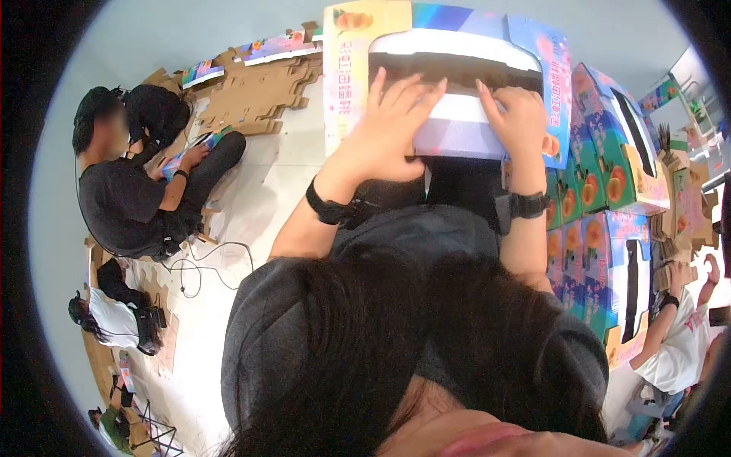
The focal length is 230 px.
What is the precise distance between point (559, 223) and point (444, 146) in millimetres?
516

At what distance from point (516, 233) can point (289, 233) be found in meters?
0.336

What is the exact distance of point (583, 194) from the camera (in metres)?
0.434

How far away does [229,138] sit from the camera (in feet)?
2.849

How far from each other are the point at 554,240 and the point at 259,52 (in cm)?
180.8

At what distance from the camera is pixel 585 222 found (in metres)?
0.430

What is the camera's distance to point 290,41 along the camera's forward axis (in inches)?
38.42

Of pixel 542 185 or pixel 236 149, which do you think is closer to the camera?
pixel 542 185

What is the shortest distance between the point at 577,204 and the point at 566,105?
0.340 m

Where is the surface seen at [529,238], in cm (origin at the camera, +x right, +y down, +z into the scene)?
(22.0, 1.9, 30.4)

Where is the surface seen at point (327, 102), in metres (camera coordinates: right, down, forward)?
(-0.080, -0.174, 0.290)

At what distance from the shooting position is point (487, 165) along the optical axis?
1.480ft

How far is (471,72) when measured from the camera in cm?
32.2

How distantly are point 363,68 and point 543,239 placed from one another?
0.362 m

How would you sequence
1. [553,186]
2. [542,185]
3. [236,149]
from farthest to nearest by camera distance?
[236,149]
[553,186]
[542,185]

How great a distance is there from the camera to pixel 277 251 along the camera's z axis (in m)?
0.330

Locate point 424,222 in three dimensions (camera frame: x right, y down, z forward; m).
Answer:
(0.069, -0.007, 0.405)

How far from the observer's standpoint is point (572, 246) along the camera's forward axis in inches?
18.88

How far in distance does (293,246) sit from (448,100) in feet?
1.005

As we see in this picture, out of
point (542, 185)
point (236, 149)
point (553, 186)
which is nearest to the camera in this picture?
point (542, 185)

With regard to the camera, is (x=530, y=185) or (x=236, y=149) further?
(x=236, y=149)

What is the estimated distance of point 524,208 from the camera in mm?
293
